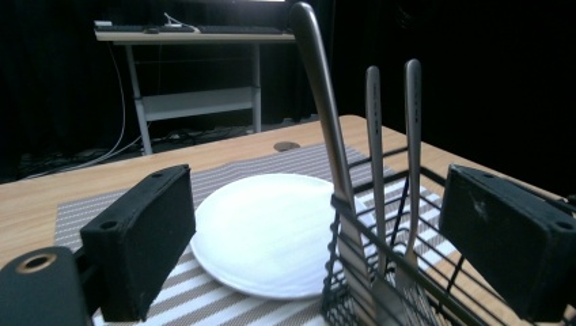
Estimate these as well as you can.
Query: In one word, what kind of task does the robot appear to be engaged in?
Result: Tableware
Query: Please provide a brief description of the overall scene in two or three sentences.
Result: A black gripper is positioned over a light wooden table, on which a round white plate rests on a grey and white striped placemat. In front of the plate, a black wire basket holds several upright metal utensils. In the background, a desk stands against dark curtains, with cables trailing along the floor.
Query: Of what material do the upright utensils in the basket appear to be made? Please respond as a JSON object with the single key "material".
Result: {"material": "metal"}
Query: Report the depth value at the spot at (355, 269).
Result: 18.5 cm
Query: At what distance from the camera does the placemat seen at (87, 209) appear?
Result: 35.5 cm
